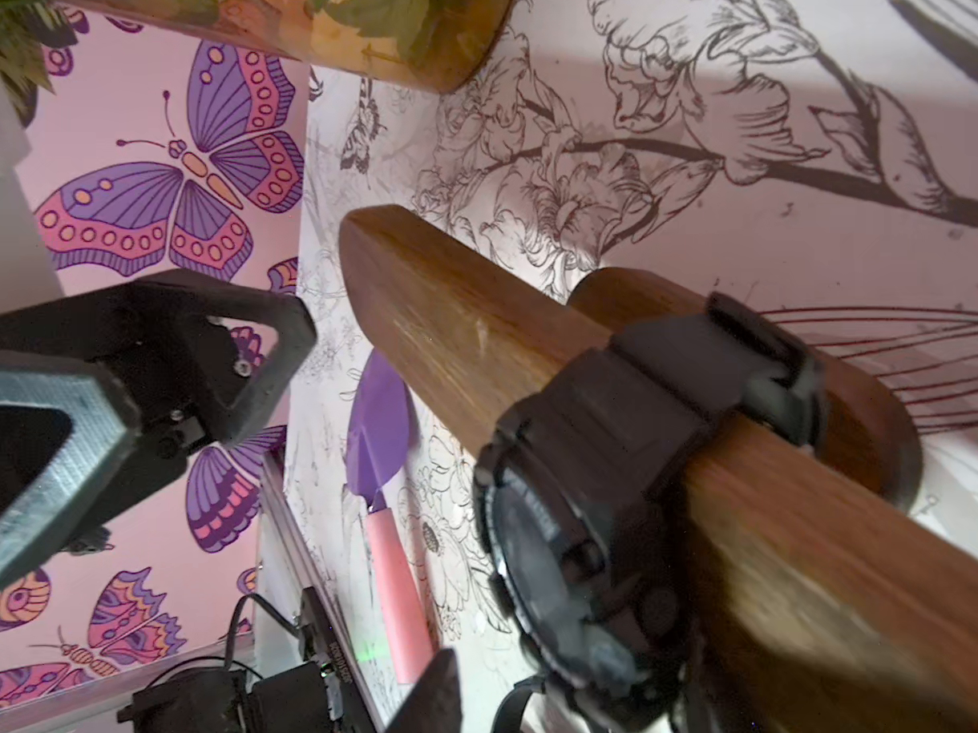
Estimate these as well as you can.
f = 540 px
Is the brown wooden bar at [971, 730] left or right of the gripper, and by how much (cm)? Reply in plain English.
4.4 cm to the right.
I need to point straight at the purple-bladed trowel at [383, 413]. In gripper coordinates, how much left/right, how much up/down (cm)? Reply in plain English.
The gripper should go 12.7 cm to the left and 9.7 cm down.
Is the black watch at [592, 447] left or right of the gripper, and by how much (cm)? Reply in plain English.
0.3 cm to the right.
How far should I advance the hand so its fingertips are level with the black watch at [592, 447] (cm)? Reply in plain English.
Something like 1.2 cm.
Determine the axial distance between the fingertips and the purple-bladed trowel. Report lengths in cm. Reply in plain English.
The purple-bladed trowel is 25.0 cm ahead.
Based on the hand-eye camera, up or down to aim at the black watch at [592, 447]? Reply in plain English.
Up.
